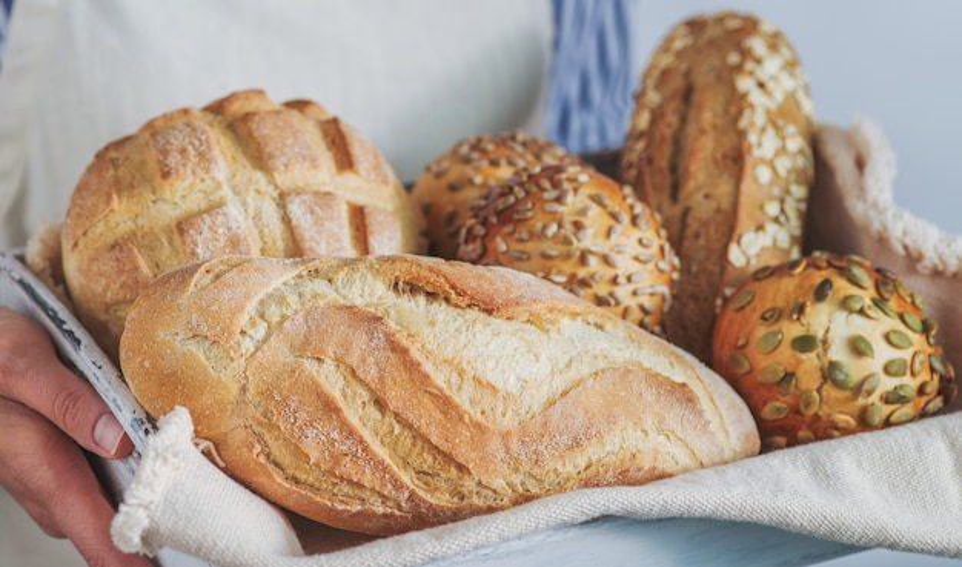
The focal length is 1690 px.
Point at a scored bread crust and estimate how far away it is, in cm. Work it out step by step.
Pixel: (420, 384)
Edges: (120, 352), (756, 431)
Apparent size = √((756 − 120)² + (431 − 352)²) = 641 px
Real size ≈ 23.2 cm
Distance = focal length × real size ÷ apparent size = 1690 × 23.2 ÷ 641 = 61.2 cm
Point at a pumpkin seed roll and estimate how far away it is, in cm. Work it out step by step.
Pixel: (830, 351)
Edges: (716, 332), (953, 369)
Apparent size = √((953 − 716)² + (369 − 332)²) = 240 px
Real size ≈ 9.6 cm
Distance = focal length × real size ÷ apparent size = 1690 × 9.6 ÷ 240 = 67.6 cm
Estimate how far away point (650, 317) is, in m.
0.712
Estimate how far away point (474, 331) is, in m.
0.621
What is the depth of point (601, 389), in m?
0.627
